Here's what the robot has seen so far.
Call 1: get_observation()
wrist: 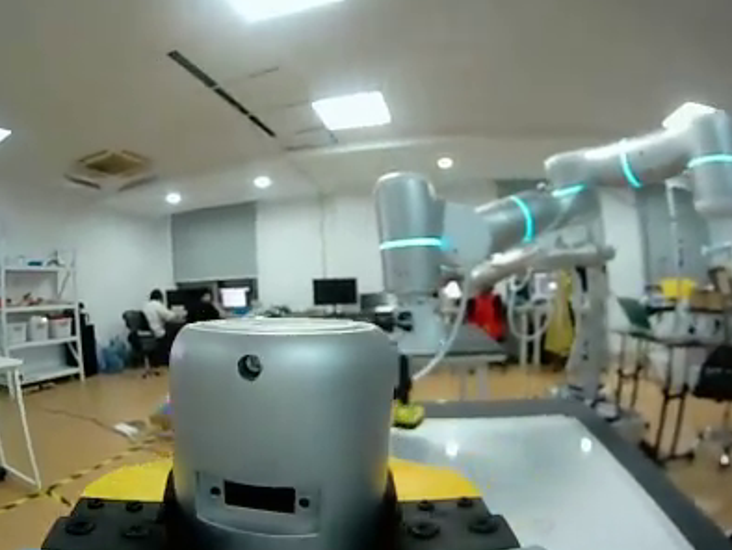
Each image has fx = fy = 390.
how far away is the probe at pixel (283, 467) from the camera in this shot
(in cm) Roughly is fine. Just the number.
7
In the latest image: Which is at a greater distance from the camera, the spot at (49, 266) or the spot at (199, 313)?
spot at (199, 313)
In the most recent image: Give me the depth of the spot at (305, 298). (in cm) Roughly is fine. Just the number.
524
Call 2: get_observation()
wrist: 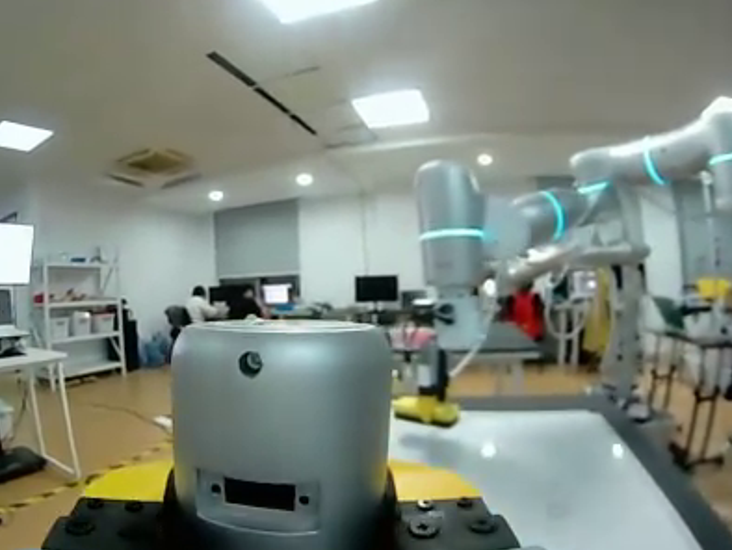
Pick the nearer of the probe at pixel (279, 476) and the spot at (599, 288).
probe at pixel (279, 476)
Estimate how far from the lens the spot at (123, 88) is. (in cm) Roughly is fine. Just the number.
234
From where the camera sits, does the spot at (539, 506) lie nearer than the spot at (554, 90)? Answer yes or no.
yes
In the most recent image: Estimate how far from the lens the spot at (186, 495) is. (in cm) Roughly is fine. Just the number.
7
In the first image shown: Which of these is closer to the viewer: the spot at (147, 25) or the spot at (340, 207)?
spot at (147, 25)
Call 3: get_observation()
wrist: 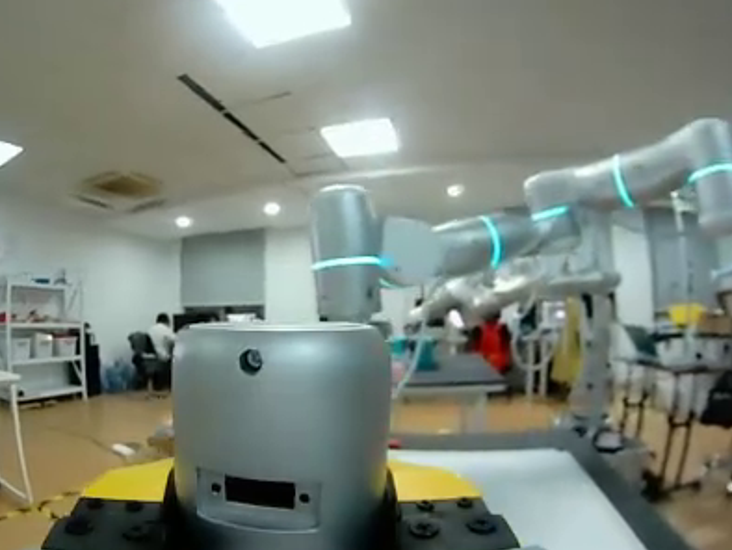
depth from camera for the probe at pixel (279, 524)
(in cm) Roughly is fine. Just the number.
7
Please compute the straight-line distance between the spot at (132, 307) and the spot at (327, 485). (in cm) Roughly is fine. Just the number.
589
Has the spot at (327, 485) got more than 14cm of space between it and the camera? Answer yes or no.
no
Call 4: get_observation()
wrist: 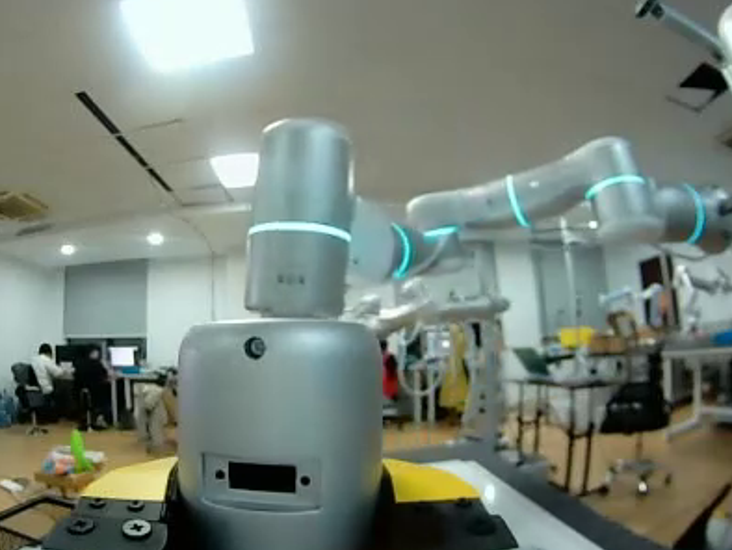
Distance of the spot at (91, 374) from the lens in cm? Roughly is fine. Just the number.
404
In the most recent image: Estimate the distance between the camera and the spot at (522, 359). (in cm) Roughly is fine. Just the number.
248
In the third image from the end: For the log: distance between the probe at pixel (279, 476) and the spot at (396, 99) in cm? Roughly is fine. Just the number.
350
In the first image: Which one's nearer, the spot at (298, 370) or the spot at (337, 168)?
spot at (298, 370)
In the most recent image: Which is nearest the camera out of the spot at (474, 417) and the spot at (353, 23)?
spot at (353, 23)
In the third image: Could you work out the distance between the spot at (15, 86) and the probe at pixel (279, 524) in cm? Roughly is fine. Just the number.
312
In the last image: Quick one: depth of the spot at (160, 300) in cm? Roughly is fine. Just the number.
476
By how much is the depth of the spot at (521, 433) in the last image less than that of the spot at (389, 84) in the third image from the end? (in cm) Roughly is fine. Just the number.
55
